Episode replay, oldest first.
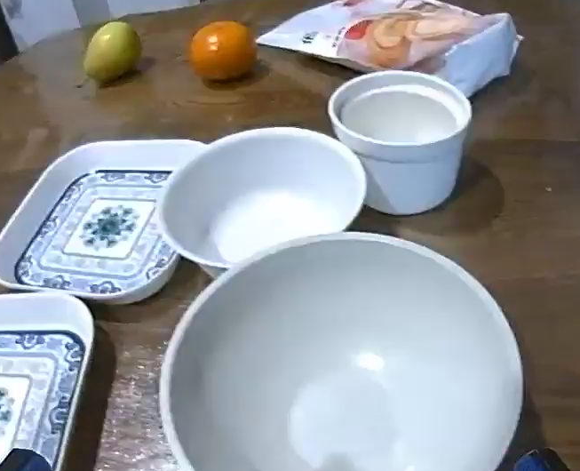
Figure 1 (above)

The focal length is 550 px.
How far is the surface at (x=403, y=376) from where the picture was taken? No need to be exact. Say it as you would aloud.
two hundred forty-six millimetres
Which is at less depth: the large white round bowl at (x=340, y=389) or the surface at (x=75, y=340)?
the large white round bowl at (x=340, y=389)
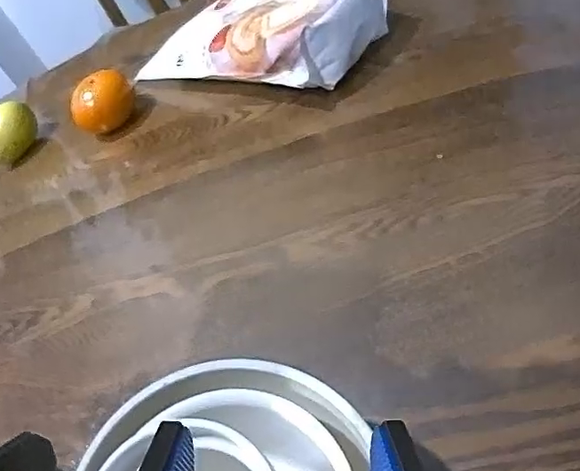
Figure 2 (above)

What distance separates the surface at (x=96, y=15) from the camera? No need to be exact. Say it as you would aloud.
one thousand three hundred ninety-two millimetres
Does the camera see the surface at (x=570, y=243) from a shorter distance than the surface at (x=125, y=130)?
yes
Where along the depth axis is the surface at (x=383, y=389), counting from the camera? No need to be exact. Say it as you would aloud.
two hundred forty-eight millimetres
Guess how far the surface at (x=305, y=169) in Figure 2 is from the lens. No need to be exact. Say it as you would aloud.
three hundred sixty millimetres
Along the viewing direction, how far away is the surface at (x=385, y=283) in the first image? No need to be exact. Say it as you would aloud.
two hundred fifty millimetres
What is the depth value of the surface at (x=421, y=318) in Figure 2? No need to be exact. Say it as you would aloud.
two hundred sixty-four millimetres
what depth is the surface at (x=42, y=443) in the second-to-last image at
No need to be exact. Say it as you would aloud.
two hundred fifty-two millimetres
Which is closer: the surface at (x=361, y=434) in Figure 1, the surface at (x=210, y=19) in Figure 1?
the surface at (x=361, y=434) in Figure 1
